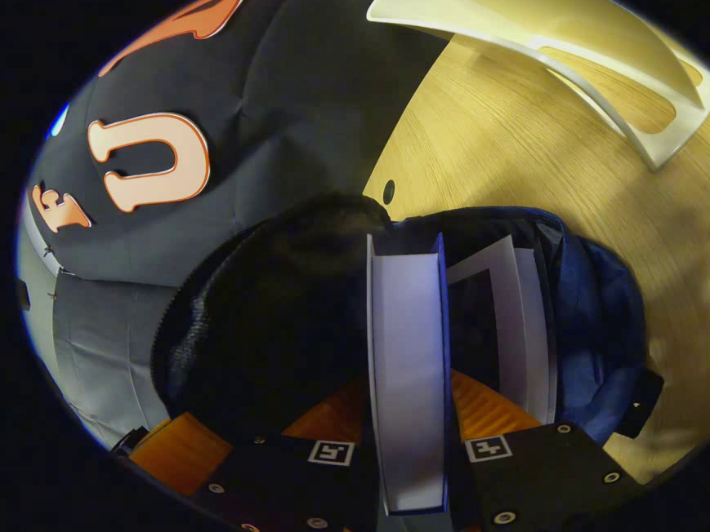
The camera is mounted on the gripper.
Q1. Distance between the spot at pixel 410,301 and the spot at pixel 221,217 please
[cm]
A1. 60.6 centimetres

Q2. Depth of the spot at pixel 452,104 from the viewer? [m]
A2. 0.295 metres

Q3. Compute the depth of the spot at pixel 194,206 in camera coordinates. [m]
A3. 0.528 metres

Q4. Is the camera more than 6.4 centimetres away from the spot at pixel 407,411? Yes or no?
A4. yes

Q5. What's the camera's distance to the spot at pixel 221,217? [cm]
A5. 58.1 centimetres

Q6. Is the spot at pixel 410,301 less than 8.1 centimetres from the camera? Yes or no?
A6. no

